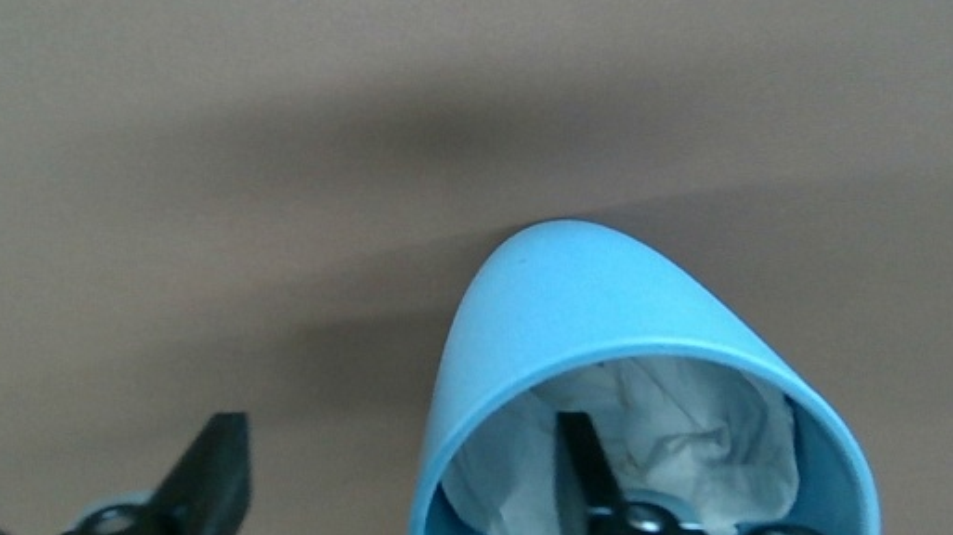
Before grasping the blue cup near column 587, row 311, does the gripper need to go left?
Answer: no
What up/down adjustment of the end effector, in its own frame, centers it on the blue cup near column 587, row 311? No need to be exact. Write numbers in words.
Answer: up: thirty-eight millimetres
At what distance from the camera does the blue cup near column 587, row 311 appear? No need to be exact. Write numbers in words.
Answer: one hundred thirty-seven millimetres
